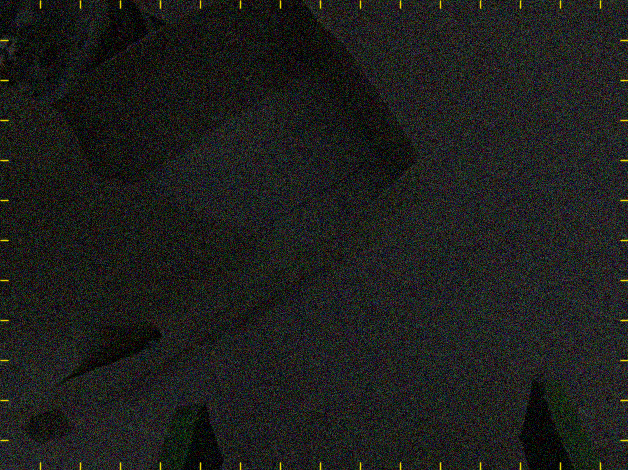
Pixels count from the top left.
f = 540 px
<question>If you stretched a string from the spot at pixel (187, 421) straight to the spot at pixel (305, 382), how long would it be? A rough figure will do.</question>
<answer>about 123 millimetres</answer>
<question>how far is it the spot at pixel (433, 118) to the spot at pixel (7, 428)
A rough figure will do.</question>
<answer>about 288 millimetres</answer>
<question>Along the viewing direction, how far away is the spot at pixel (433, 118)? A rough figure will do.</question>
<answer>about 244 millimetres</answer>
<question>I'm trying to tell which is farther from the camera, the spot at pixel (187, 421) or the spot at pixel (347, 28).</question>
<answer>the spot at pixel (347, 28)</answer>
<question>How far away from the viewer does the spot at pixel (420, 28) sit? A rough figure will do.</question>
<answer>about 250 millimetres</answer>
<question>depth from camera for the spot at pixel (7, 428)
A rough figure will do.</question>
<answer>about 266 millimetres</answer>
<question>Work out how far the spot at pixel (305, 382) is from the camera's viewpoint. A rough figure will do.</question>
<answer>about 239 millimetres</answer>
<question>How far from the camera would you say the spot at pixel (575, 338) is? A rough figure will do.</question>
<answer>about 220 millimetres</answer>
